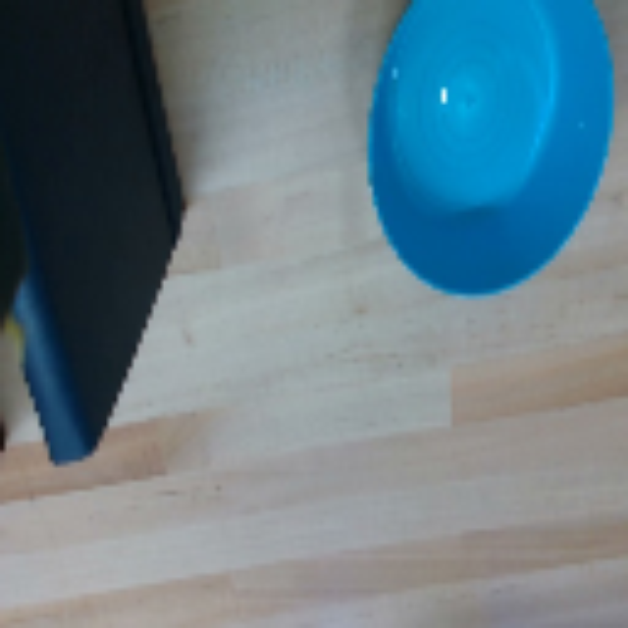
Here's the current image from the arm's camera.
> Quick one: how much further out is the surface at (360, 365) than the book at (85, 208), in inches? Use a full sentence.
Relative to the camera, the surface at (360, 365) is deeper than the book at (85, 208) by 5.7 inches.
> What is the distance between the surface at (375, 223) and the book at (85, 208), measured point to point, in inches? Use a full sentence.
The estimated distance from the book at (85, 208) to the surface at (375, 223) is 6.5 inches.
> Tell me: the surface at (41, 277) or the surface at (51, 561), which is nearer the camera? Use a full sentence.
The nearer to the camera, of the surface at (41, 277) and the surface at (51, 561), is the surface at (41, 277).
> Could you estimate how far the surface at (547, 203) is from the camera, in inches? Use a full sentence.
Along the camera's viewing axis, the surface at (547, 203) is 12.8 inches out.
